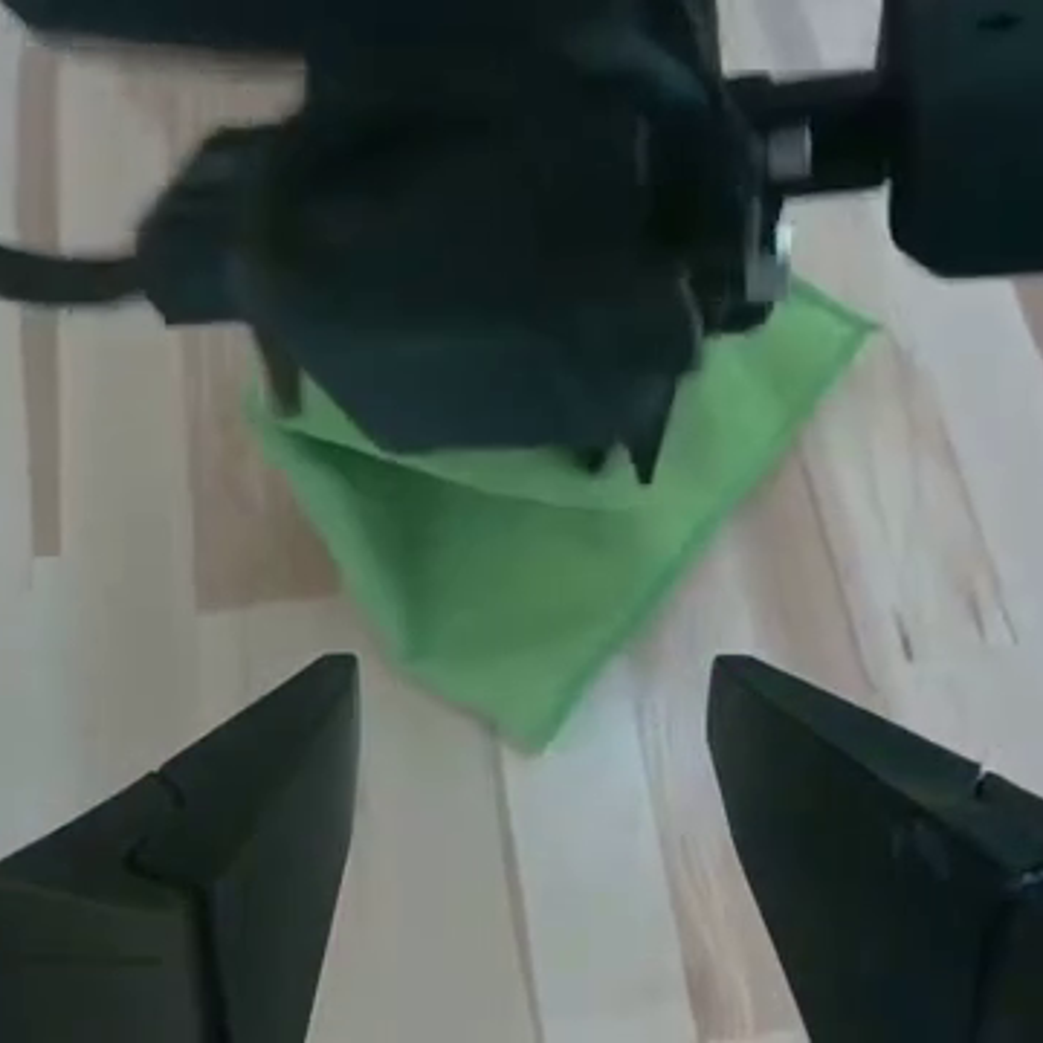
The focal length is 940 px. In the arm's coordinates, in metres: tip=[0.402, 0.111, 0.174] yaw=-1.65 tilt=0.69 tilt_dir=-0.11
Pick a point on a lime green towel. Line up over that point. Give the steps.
Lime green towel: at (511, 554)
Going straight down, the gripper lands at: (466, 786)
Error right in the picture: about 0.015 m
Error up in the picture: about 0.073 m
Picture right, in the arm's axes = (cos(yaw), sin(yaw)) = (cos(-1.65), sin(-1.65)) = (-0.079, -0.997)
Picture up, in the arm's axes = (-sin(yaw), cos(yaw)) = (0.997, -0.079)
Move = error right * picture right + error up * picture up = 0.015 * (-0.079, -0.997) + 0.073 * (0.997, -0.079) = (0.072, -0.021) m
Target = tip + move = (0.402, 0.111) + (0.072, -0.021) = (0.474, 0.090) m
Distance to move = sqrt(0.072^2 + (-0.021)^2) = 0.075 m
Lined up before moving (within 0.02 m)? 0.075 >= 0.02, so no
